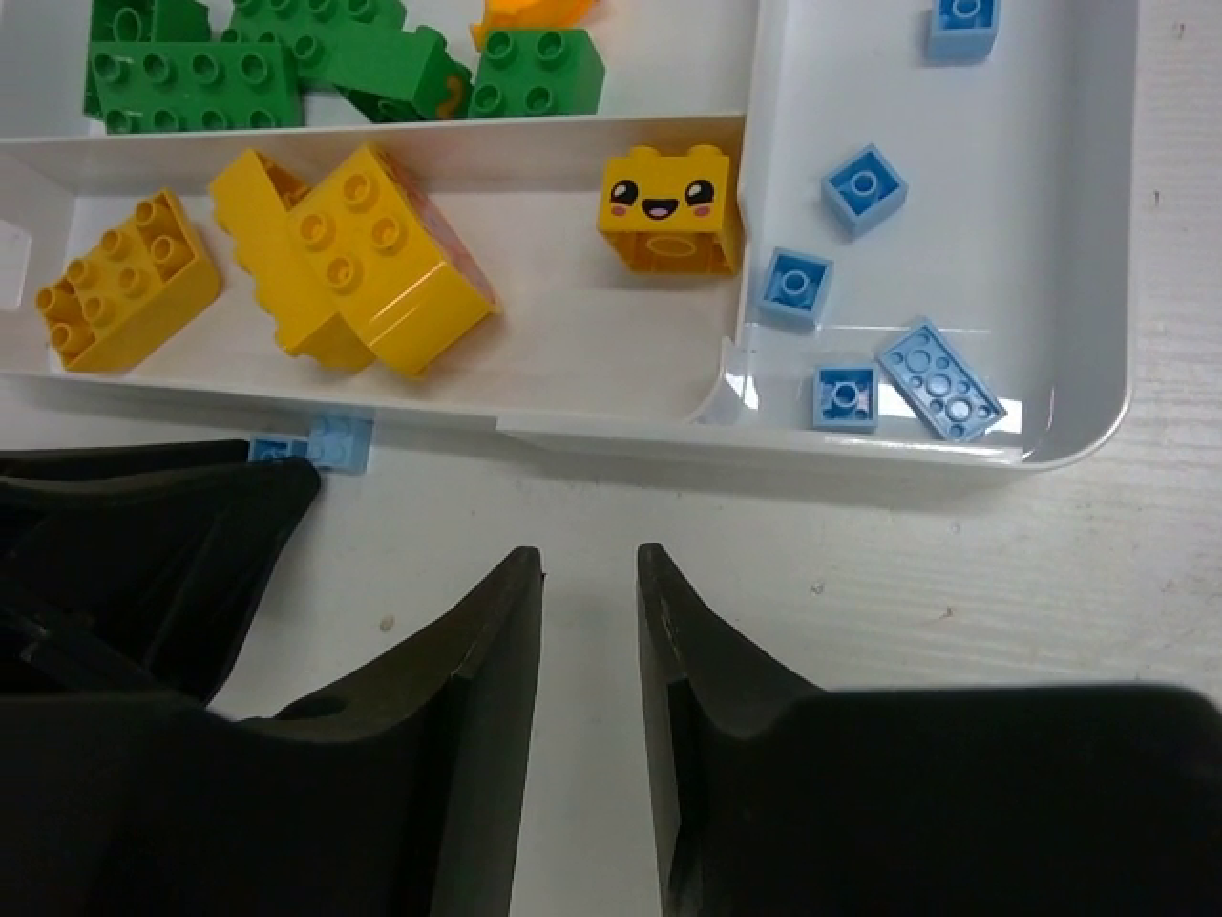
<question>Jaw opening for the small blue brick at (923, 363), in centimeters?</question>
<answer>Approximately 1.8 cm.</answer>
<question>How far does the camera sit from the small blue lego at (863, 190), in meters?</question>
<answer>It's 0.200 m away.</answer>
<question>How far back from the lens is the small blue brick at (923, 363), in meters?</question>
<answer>It's about 0.193 m away.</answer>
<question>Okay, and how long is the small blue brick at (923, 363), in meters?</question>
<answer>That's around 0.032 m.</answer>
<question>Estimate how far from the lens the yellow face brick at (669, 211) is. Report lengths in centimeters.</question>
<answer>Roughly 18.2 cm.</answer>
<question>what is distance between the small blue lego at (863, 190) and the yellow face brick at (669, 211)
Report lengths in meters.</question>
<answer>My estimate is 0.058 m.</answer>
